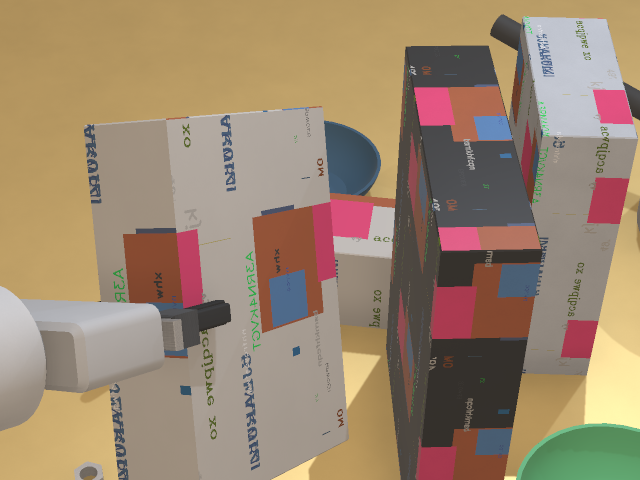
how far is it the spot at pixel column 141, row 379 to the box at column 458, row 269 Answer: 0.181 meters
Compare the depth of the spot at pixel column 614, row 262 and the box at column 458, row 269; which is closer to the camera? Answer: the box at column 458, row 269
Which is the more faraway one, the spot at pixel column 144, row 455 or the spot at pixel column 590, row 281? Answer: the spot at pixel column 590, row 281
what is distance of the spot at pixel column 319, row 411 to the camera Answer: 0.774 meters
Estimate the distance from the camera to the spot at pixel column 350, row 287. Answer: 0.979 meters
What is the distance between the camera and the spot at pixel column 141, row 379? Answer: 0.685 meters
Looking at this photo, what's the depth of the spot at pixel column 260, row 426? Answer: 0.721 meters
